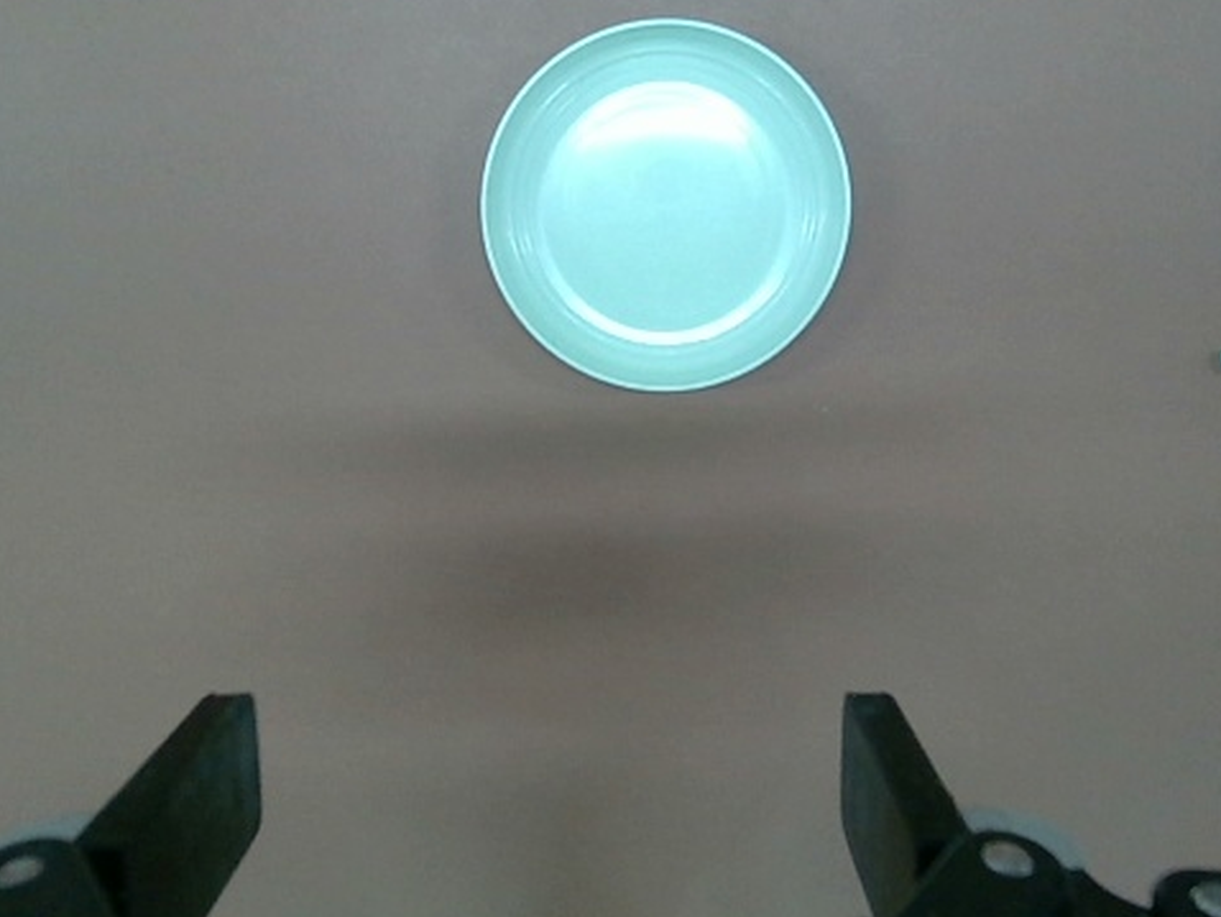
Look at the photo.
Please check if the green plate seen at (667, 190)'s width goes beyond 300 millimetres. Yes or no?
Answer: no
